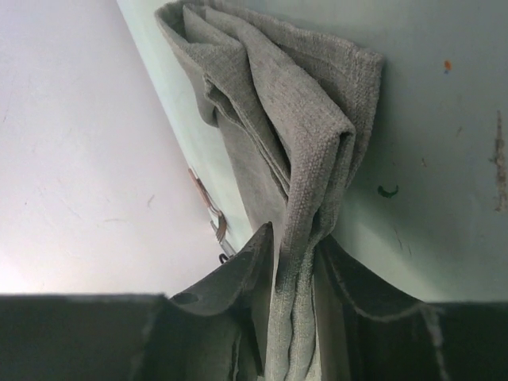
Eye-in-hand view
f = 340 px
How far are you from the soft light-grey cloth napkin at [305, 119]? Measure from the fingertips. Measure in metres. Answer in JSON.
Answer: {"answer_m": 0.059}
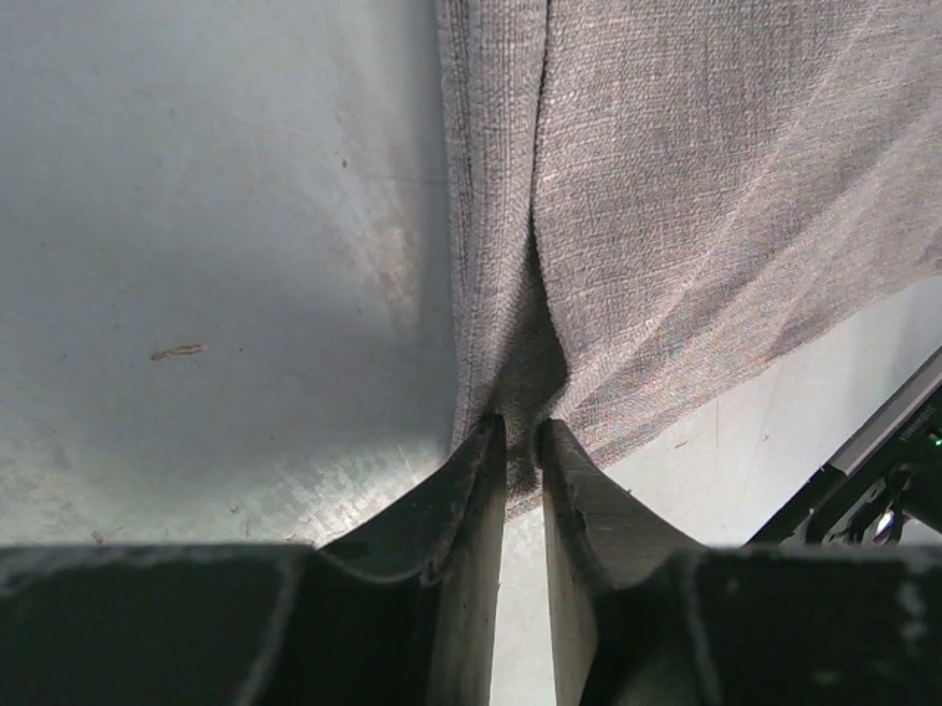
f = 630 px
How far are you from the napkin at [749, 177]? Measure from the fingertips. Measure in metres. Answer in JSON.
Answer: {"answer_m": 0.086}
